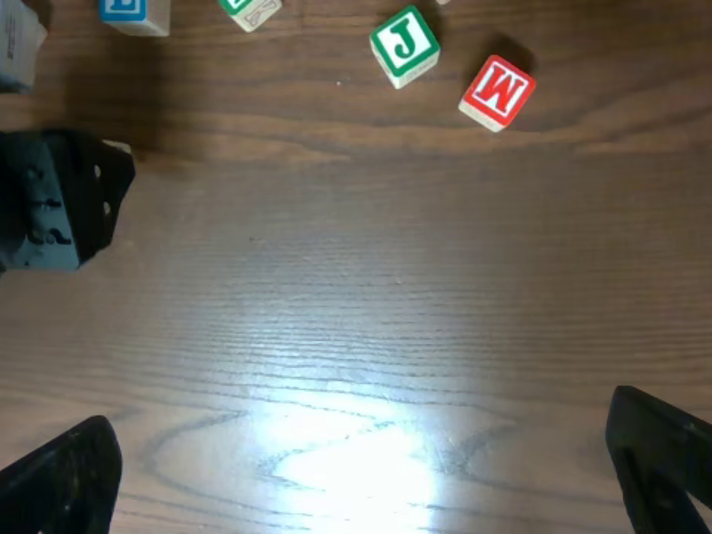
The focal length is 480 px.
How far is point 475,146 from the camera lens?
0.998 feet

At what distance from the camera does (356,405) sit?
13.41 inches

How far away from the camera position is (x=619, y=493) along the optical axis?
33.0 centimetres

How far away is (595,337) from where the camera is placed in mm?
315

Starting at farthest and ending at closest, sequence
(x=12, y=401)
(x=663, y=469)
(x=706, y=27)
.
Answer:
(x=12, y=401)
(x=706, y=27)
(x=663, y=469)

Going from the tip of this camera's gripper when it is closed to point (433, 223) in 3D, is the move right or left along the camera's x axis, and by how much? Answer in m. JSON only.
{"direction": "right", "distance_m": 0.053}

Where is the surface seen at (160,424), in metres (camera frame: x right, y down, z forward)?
(-0.148, 0.120, 0.361)

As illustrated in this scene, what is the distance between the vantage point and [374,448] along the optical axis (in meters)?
0.34

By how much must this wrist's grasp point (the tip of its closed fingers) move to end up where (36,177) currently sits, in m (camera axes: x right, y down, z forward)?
(-0.147, -0.076, 0.125)

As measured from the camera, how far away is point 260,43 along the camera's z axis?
0.31 meters

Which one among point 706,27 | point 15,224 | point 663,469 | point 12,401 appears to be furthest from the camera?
point 12,401

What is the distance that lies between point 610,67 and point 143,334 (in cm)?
35.7

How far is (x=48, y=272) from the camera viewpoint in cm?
35.0

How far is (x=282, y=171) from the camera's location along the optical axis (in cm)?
31.9

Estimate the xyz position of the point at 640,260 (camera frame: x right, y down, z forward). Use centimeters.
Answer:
(17.8, -0.4, 30.4)

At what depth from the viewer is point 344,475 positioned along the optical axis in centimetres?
35.0

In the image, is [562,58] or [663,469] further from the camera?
[562,58]

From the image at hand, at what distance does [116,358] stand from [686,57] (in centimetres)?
42.6

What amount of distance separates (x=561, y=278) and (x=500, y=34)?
15.6cm

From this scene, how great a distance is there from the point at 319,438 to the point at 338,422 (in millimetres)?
20

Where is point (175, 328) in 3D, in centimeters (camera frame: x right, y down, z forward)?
(-13.1, 4.5, 34.6)

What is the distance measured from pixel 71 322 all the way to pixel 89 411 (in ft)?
0.23

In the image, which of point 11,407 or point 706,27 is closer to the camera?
point 706,27

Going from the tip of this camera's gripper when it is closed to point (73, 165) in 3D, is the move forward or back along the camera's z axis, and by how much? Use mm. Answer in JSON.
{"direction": "forward", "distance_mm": 140}

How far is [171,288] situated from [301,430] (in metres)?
0.14

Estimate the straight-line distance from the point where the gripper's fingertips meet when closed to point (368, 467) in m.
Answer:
0.28
